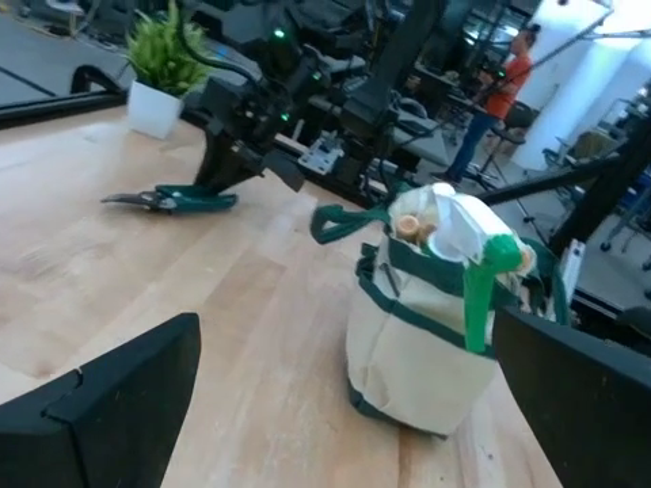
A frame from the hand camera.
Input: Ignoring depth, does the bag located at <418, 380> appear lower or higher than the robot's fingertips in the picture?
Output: In the picture, the bag located at <418, 380> appears lower than the robot's fingertips.
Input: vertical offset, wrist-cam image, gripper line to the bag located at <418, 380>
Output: Moving 5.3 inches down aligns it.
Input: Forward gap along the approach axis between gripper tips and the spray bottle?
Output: The spray bottle is 5.0 inches ahead.
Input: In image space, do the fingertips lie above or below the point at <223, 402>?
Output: The fingertips appear above the point at <223, 402> in the picture.
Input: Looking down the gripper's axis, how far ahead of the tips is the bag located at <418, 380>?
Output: About 6.2 inches, forward only.
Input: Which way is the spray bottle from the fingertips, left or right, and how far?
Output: About 3.2 inches to the right, I think.
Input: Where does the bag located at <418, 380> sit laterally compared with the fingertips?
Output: 2.7 inches to the right or so.
